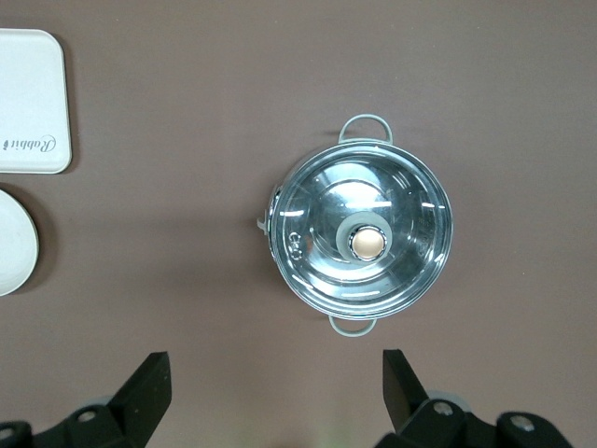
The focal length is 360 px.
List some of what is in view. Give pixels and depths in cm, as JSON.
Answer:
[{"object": "tray", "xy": [28, 104], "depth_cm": 57.9}]

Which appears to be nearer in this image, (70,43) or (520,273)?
(70,43)

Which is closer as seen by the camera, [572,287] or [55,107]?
[55,107]

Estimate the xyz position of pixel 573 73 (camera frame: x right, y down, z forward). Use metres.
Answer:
(0.432, -0.242, 0.568)

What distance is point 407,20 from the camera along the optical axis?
0.557 m

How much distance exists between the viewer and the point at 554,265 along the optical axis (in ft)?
2.035

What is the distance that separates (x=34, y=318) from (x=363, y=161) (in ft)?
2.101

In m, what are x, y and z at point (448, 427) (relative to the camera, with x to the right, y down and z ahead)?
(0.039, 0.054, 0.096)

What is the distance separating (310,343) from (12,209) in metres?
0.556

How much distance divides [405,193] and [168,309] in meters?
0.449

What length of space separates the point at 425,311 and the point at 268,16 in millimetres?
555

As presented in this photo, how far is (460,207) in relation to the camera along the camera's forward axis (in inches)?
23.82

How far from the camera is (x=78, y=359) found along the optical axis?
0.658 metres

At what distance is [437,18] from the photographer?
0.556 meters

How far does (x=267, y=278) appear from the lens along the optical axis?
63.0cm

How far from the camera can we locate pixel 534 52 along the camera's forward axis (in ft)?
1.848

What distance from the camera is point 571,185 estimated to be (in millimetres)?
597
